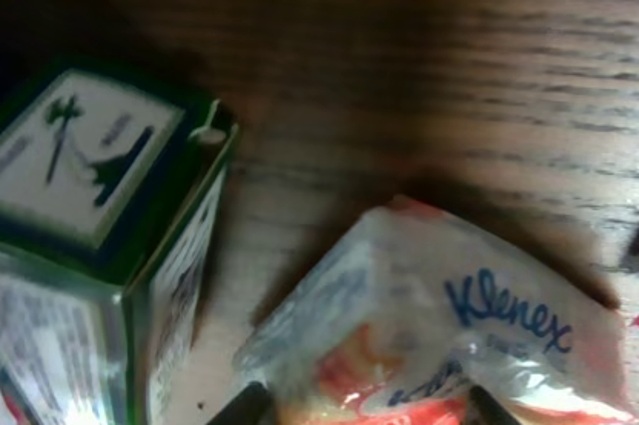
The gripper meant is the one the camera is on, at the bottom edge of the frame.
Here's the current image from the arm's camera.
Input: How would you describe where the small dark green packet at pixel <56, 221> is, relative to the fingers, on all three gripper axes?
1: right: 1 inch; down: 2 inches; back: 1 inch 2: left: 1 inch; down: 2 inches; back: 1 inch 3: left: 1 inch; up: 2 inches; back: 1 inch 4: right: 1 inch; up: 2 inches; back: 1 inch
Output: 3
